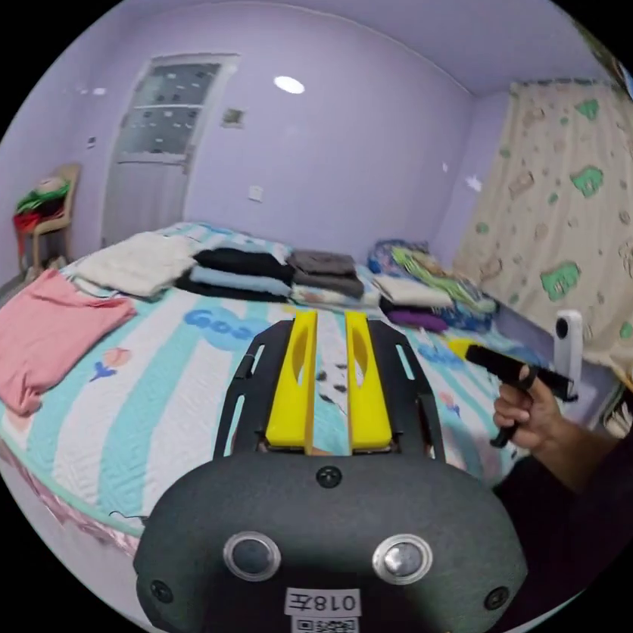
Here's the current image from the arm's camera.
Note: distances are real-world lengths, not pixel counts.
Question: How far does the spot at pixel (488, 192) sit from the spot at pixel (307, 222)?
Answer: Approximately 1589 mm

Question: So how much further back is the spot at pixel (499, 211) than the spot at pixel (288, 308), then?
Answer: Approximately 388 mm

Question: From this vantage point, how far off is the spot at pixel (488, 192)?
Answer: Approximately 1197 mm

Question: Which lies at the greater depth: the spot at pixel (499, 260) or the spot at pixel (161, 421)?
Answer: The spot at pixel (499, 260)

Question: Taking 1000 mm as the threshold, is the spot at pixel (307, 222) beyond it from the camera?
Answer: Yes

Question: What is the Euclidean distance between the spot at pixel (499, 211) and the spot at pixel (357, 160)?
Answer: Approximately 1254 mm

